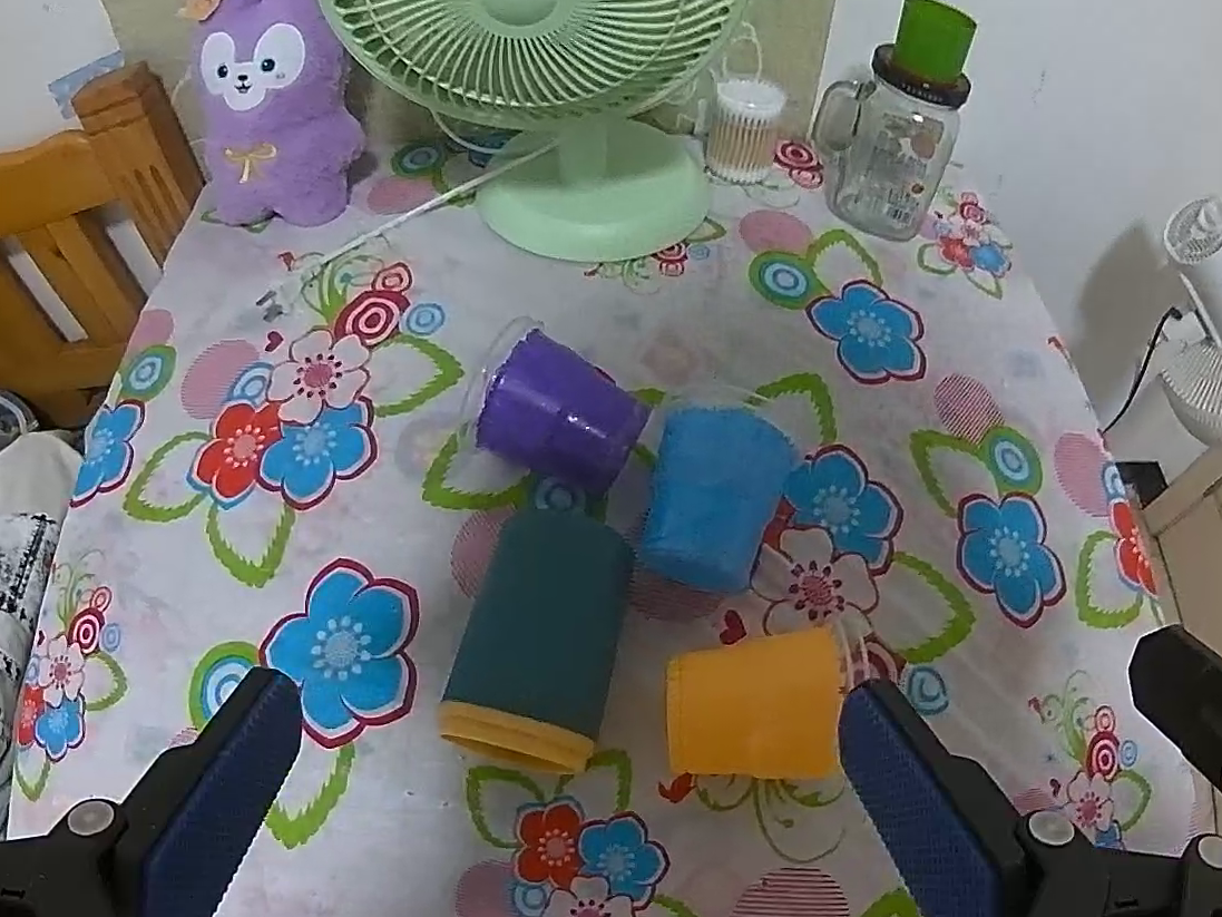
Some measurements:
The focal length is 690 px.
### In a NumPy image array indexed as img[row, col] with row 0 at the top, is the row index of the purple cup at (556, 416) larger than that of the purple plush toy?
yes

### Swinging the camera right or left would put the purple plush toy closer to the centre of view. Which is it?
left

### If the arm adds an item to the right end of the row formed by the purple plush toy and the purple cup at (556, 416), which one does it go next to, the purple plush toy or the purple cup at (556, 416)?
the purple cup

